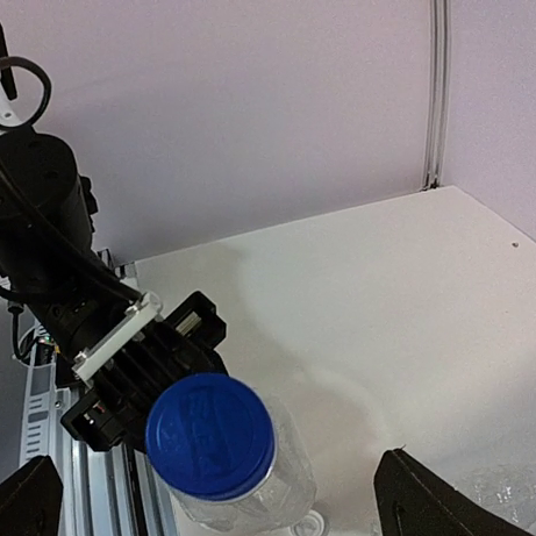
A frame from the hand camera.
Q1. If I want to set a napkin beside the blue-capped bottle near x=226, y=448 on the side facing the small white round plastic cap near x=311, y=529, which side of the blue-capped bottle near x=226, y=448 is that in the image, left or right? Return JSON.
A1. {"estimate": "right"}

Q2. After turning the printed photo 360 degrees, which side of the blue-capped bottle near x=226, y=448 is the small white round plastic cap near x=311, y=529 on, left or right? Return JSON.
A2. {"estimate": "right"}

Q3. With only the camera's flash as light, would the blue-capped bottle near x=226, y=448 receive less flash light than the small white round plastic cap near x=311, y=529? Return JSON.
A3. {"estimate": "no"}

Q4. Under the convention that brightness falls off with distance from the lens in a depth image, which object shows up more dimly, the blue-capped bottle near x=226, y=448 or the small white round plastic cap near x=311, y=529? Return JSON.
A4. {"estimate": "the small white round plastic cap"}

